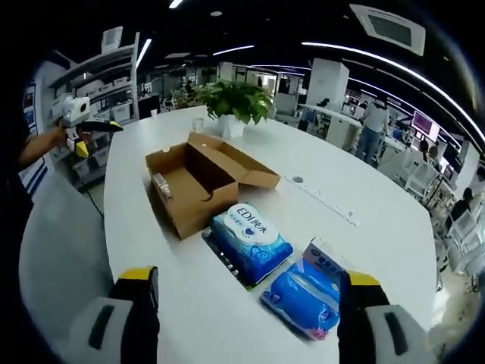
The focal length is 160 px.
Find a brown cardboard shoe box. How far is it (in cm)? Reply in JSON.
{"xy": [202, 170], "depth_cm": 45.2}
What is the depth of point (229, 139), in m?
0.76
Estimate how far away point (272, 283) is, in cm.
21.3
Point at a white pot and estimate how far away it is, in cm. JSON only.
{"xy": [229, 127], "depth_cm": 73.3}
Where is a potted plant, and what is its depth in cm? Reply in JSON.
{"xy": [235, 102], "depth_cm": 63.3}
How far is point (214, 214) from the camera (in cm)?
34.2
